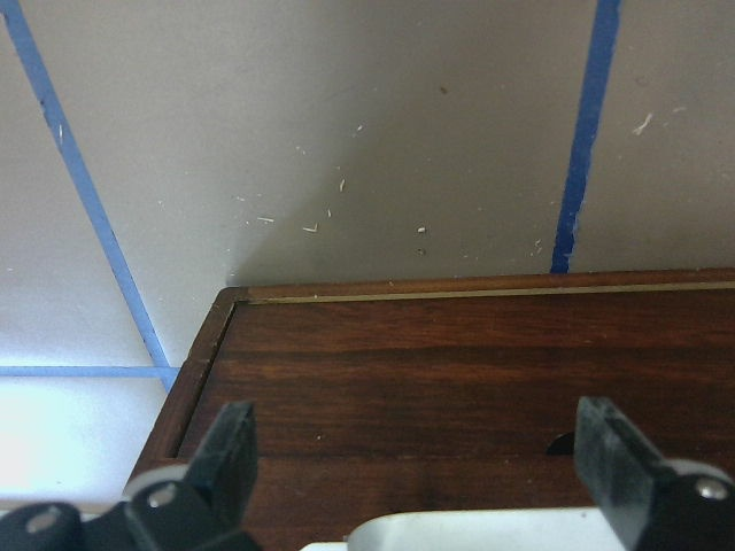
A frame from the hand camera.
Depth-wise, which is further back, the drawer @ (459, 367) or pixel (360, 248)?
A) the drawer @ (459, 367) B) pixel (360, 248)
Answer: B)
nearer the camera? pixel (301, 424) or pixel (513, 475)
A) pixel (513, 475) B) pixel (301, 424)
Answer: A)
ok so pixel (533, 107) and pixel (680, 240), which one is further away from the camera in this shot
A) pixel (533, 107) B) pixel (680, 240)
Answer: B)
